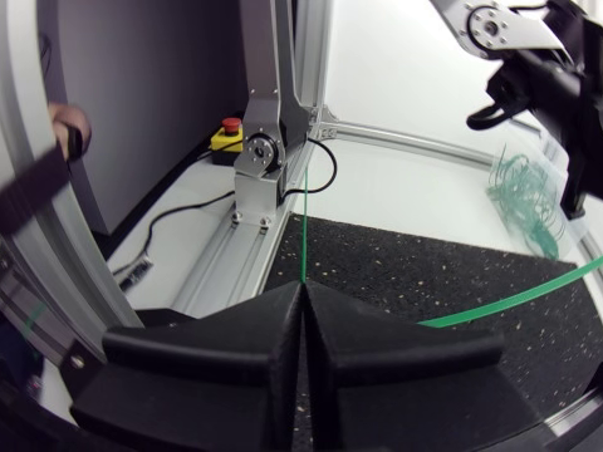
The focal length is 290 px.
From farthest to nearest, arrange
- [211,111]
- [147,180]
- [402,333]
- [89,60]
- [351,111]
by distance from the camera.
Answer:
[211,111] → [147,180] → [89,60] → [351,111] → [402,333]

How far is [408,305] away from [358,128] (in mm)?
500

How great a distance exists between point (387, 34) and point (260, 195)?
1.693 ft

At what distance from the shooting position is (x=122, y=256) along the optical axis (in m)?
0.347

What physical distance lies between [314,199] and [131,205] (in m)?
1.285

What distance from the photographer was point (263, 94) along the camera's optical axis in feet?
0.918

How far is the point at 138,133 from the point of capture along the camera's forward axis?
4.277 feet

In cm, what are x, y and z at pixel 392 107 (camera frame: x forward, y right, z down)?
(65.7, 23.2, -30.1)

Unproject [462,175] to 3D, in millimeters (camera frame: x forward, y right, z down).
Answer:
(616, 397, -121)

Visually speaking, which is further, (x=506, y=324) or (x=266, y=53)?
(x=506, y=324)

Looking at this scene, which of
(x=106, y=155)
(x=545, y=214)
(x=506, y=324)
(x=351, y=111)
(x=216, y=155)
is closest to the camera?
(x=506, y=324)

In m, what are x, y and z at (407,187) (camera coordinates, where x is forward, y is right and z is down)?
(0.543, 0.213, -0.076)

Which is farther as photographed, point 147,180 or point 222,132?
point 147,180

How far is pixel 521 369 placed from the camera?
0.237m

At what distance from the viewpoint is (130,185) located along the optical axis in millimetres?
1318

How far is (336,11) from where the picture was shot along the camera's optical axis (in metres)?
0.528

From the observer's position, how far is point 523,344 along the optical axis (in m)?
0.264

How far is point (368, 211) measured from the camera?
18.56 inches

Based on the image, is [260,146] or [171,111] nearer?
[260,146]

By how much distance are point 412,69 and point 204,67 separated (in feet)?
5.594

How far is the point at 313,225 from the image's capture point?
415mm

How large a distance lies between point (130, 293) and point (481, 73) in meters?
0.851

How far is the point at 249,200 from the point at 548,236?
541mm
